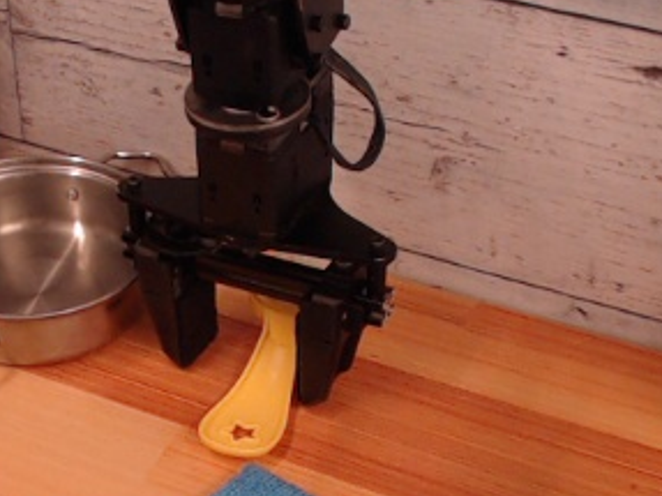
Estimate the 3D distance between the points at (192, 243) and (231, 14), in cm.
9.9
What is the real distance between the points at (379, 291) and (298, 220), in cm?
3.6
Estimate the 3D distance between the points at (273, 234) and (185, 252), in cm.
4.3
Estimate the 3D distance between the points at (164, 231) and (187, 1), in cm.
9.3
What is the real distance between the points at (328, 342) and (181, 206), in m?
0.07
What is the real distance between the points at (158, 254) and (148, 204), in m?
0.02
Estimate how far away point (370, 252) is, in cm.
45.2
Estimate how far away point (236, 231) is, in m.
0.46
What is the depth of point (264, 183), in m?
0.45
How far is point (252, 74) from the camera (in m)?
0.42
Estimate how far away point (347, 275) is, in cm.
46.2
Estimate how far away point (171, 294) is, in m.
0.49
